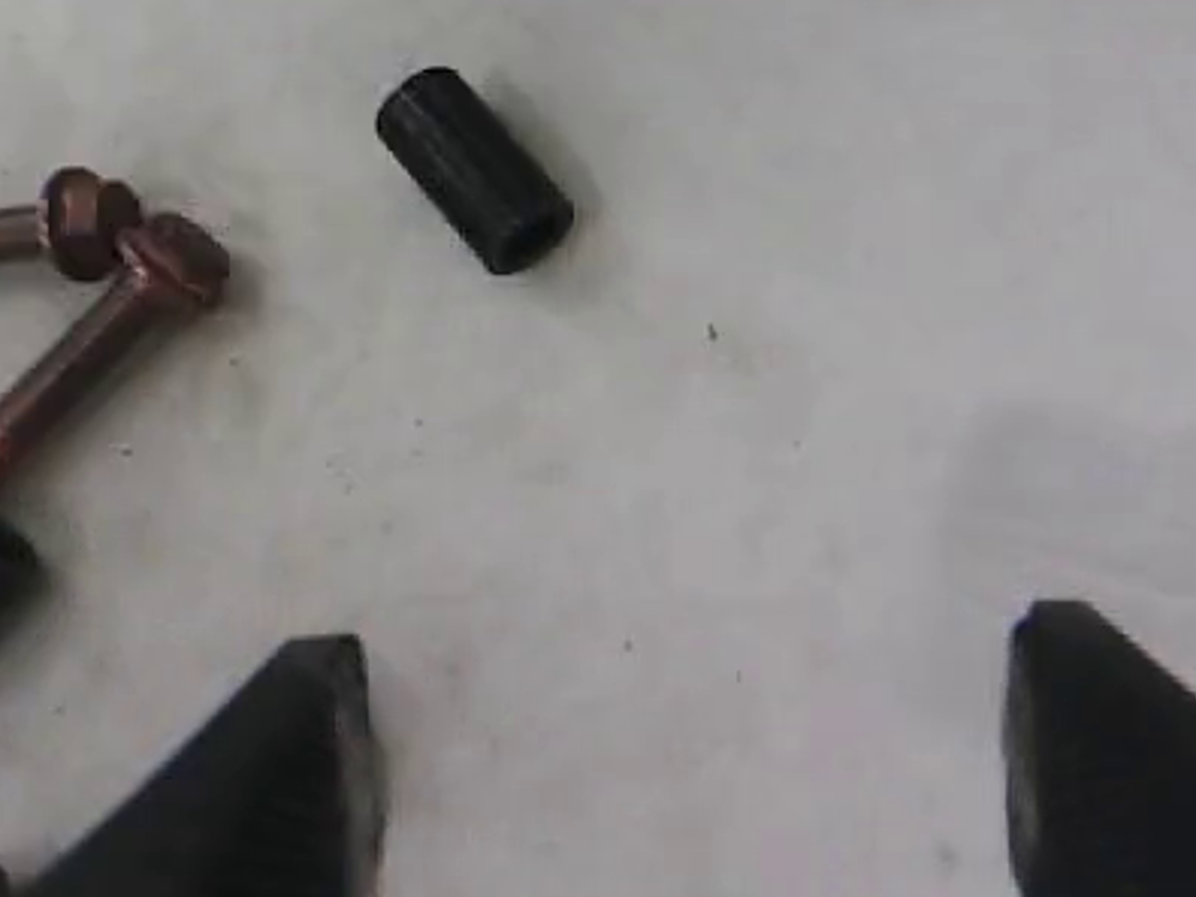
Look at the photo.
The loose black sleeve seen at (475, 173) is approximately 18 mm in width.
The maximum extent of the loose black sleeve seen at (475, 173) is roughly 38 mm.
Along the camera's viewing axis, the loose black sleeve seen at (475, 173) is 244 mm out.
